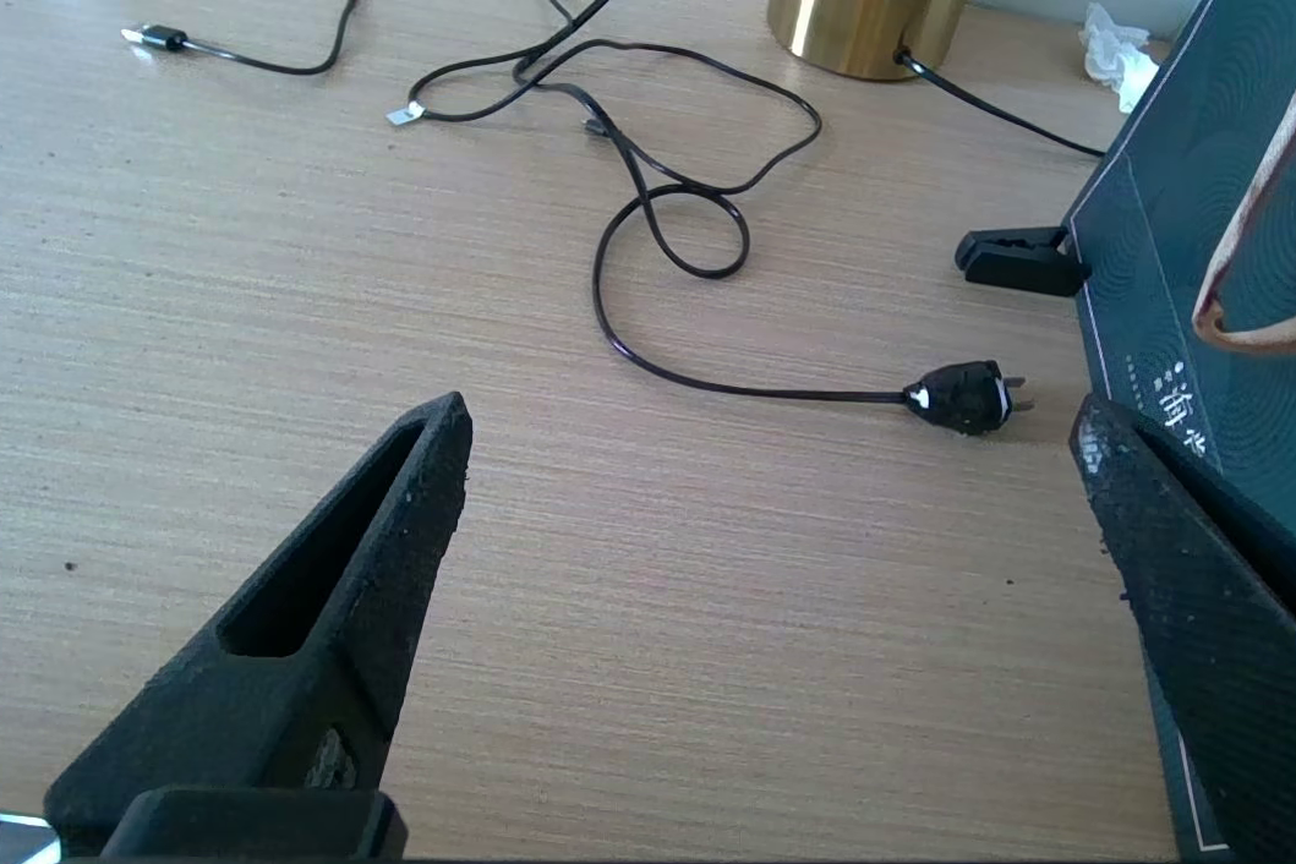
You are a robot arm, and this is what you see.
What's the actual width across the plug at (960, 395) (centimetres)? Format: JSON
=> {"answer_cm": 3.3}
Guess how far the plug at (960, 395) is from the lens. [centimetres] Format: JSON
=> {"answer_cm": 36.5}
